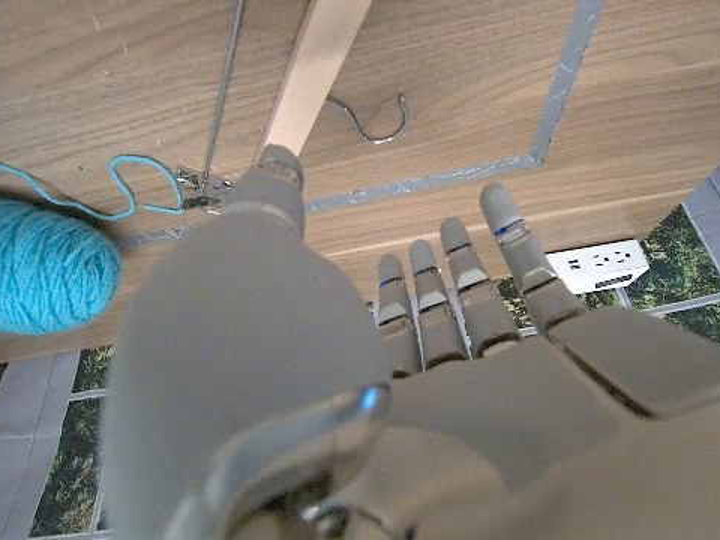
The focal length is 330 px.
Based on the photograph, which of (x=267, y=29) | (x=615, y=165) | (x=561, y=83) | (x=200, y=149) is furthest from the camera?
(x=615, y=165)

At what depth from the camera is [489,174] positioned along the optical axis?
33.4 centimetres

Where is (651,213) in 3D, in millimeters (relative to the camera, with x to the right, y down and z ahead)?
(389, -69, 415)

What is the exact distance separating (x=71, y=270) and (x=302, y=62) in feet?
0.88

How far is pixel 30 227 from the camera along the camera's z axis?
30.8cm

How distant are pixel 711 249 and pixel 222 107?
0.69 meters

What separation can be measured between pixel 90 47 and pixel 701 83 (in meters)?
0.45

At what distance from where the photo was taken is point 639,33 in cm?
22.3

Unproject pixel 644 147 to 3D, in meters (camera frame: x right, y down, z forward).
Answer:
(0.286, -0.113, 0.315)

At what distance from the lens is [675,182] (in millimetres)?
364

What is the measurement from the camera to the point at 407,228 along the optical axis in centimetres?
40.6

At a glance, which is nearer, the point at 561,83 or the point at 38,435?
the point at 561,83

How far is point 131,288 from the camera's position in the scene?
0.48 meters

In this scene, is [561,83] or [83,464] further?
[83,464]

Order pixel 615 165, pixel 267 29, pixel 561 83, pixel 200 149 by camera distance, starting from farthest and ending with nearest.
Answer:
1. pixel 615 165
2. pixel 200 149
3. pixel 561 83
4. pixel 267 29

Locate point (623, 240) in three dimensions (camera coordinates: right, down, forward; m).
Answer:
(0.396, -0.040, 0.471)

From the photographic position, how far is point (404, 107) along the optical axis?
0.26 meters

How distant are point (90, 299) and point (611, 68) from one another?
481 millimetres

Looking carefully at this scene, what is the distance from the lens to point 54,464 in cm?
59.6

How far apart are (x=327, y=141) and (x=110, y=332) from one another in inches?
21.60

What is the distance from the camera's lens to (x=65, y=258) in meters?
0.31

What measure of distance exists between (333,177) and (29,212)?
0.26 meters

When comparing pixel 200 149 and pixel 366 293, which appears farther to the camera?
pixel 366 293
